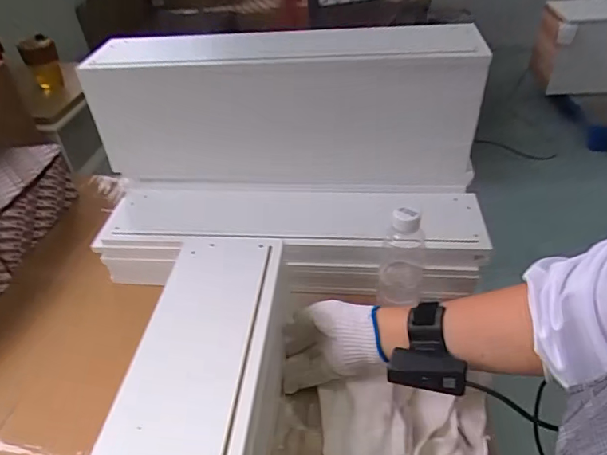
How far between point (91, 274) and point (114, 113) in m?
0.28

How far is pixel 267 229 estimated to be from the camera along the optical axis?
81.3 centimetres

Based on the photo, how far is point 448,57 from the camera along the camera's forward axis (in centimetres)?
62.1

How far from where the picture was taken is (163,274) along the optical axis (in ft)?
2.37

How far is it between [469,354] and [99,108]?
0.64m

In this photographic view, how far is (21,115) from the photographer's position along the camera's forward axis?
3.331 feet

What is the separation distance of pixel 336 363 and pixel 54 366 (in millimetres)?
479

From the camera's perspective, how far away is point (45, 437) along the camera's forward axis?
66.3 centimetres

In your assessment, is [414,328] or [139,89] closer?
[414,328]

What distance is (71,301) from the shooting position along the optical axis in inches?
29.81

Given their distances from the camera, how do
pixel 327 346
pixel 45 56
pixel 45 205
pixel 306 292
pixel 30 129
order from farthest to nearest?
pixel 45 56 → pixel 30 129 → pixel 45 205 → pixel 306 292 → pixel 327 346

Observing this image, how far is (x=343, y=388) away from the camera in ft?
1.80

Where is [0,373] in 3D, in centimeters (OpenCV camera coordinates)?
(-48.1, 23.2, 68.7)

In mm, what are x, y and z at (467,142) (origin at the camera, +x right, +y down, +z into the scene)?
(240, -124, 689)

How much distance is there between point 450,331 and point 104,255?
1.750 feet

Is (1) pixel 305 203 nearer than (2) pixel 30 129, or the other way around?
(1) pixel 305 203

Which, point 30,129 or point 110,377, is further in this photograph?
point 30,129

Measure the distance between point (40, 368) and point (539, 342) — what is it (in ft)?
2.32

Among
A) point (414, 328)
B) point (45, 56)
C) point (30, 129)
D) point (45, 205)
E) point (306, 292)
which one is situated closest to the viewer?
point (414, 328)

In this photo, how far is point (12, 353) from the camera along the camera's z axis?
0.71 metres

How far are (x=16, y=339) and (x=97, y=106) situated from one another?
40.5 cm

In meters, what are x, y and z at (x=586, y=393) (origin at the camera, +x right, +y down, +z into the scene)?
(0.174, 0.103, 0.282)

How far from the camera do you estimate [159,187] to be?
0.79 metres
